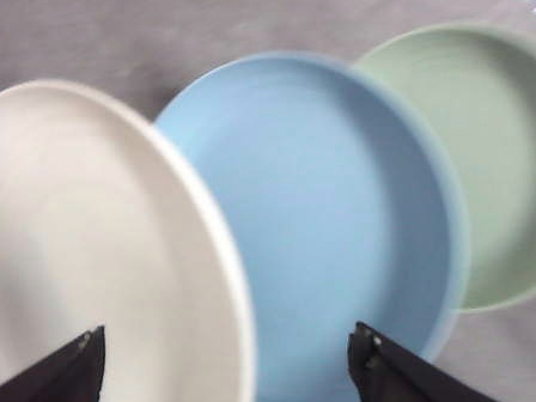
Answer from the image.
How far is the light blue plate near (337, 196) displaced sideways from the gripper fingers (cm)? -> 6.0 centimetres to the right.
In the approach direction, what's the distance between the fingertips and the light blue plate near (337, 196) (cm)? -> 17.1 centimetres.
